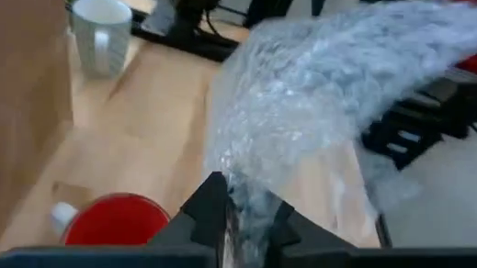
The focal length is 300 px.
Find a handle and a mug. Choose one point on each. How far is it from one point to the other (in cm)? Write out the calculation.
Handle: at (100, 37), depth ≈ 42.0 cm
Mug: at (102, 15), depth ≈ 45.3 cm
Difference in the image plane ≈ 4.5 cm
Depth difference = 45.3 − 42.0 = 3.3 cm
Distance = √(difference in the image plane² + depth difference²) = √(4.5² + 3.3²) = 5.6 cm
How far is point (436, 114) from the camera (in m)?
0.63
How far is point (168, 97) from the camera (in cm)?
49.7
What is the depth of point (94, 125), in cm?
42.0
